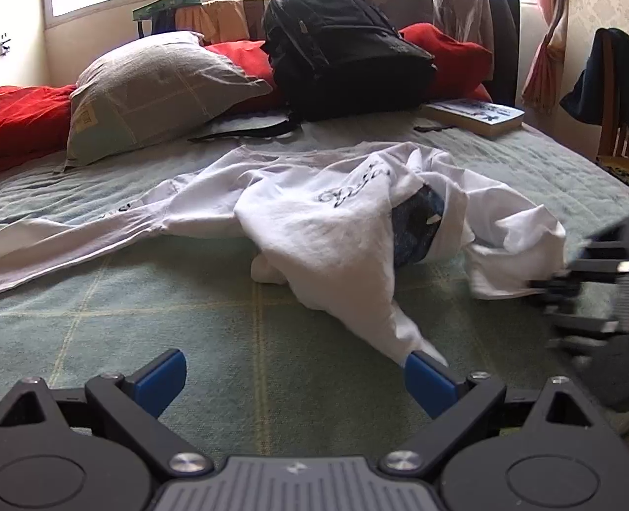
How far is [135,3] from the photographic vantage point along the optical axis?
1.79 meters

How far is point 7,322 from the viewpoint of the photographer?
248 mm

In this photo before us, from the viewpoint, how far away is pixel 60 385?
205 mm

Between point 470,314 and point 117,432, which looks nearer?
point 117,432

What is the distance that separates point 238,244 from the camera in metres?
0.35

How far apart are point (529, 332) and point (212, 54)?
856mm

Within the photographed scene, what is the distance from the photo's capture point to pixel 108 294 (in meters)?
0.29

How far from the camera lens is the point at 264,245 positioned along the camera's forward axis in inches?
8.99

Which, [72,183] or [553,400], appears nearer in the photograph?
[553,400]

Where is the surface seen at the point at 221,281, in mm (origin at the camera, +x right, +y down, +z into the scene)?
(-78, 22, 301)

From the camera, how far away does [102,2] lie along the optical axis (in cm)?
172.5

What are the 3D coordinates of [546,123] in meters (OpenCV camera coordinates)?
(1.367, -0.780, 1.738)

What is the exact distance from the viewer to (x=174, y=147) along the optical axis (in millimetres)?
632

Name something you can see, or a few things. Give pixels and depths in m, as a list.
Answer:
- black backpack [344, 63]: 0.620 m
- book [477, 114]: 0.746 m
- crumpled white long-sleeved shirt [329, 216]: 0.230 m
- grey pillow [151, 88]: 0.648 m
- green bed cover [151, 300]: 0.283 m

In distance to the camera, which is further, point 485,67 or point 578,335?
point 485,67

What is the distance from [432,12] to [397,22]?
0.25 m

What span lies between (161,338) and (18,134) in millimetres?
821

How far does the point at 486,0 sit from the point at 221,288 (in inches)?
82.87
